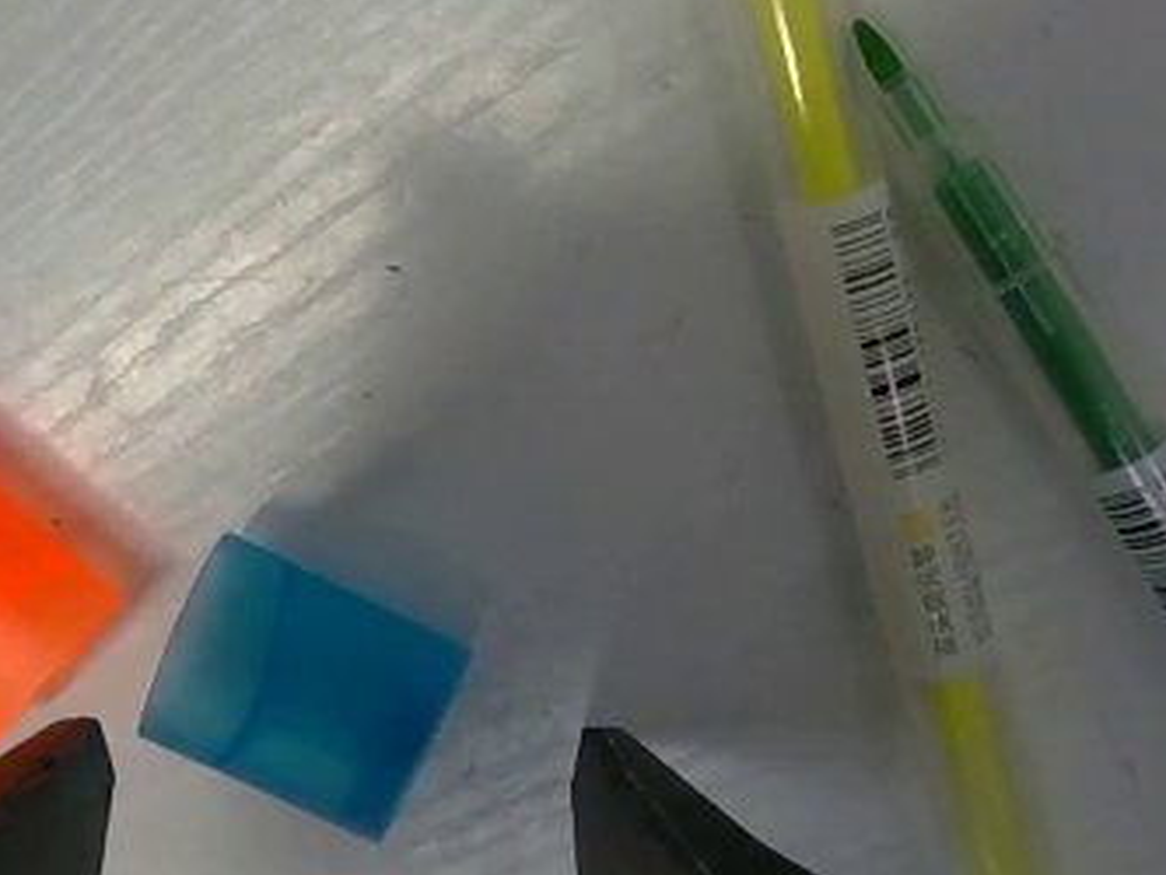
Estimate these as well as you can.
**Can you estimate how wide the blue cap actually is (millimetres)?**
31

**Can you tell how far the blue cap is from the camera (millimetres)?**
152

